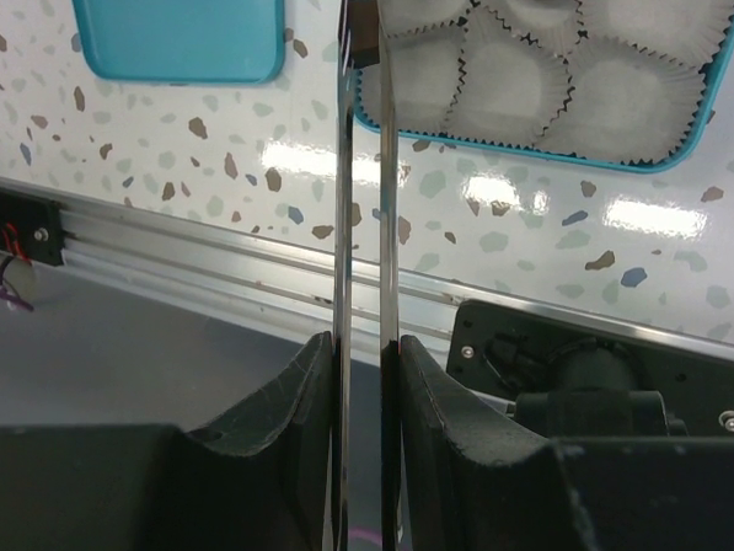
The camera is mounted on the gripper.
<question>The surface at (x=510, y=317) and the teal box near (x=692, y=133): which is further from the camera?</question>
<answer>surface at (x=510, y=317)</answer>
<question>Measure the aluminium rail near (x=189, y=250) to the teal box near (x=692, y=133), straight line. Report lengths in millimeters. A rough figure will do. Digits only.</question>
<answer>382</answer>
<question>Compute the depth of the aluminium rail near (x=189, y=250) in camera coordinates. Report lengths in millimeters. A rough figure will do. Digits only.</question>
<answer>438</answer>
